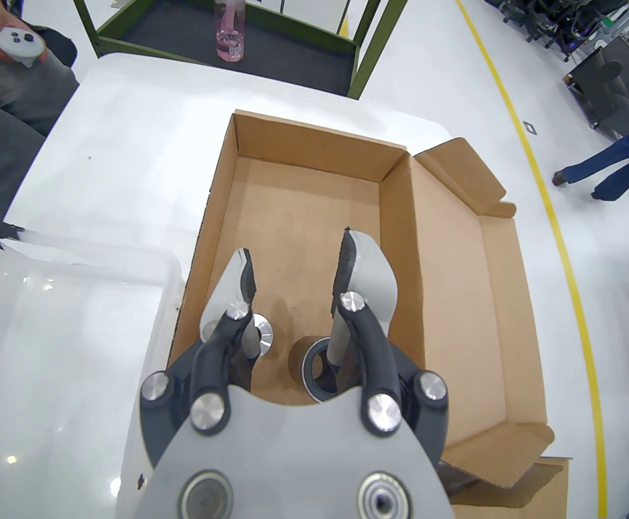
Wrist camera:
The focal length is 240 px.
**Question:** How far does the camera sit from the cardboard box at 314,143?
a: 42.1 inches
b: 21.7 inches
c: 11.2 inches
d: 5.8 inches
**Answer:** c

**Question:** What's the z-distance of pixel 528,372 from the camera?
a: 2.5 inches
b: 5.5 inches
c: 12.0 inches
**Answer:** c

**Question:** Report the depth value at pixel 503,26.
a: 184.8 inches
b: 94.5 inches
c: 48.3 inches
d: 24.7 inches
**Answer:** b

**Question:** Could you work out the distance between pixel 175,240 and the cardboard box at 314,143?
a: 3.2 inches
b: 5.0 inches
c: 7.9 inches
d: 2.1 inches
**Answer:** c

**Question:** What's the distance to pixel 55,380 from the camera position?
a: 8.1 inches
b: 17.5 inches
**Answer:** a

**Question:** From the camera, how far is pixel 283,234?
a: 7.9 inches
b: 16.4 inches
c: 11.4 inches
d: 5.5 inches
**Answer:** c

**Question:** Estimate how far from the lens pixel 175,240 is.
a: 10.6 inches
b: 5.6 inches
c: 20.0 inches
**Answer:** a

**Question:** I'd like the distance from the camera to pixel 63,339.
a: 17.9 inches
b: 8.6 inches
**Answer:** b

